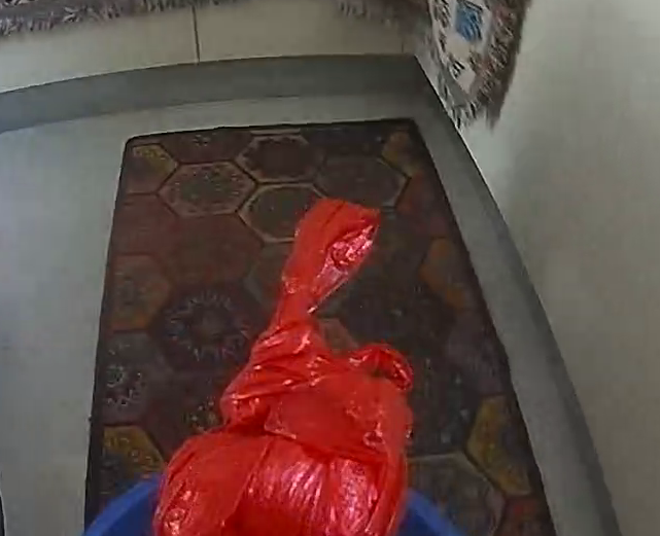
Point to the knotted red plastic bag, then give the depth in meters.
(282, 513), 0.098 metres

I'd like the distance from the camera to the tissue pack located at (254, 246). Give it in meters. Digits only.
Not visible.

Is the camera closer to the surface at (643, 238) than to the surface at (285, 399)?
No.

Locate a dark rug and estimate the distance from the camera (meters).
(223, 204), 0.801 metres

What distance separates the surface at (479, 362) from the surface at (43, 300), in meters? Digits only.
0.498

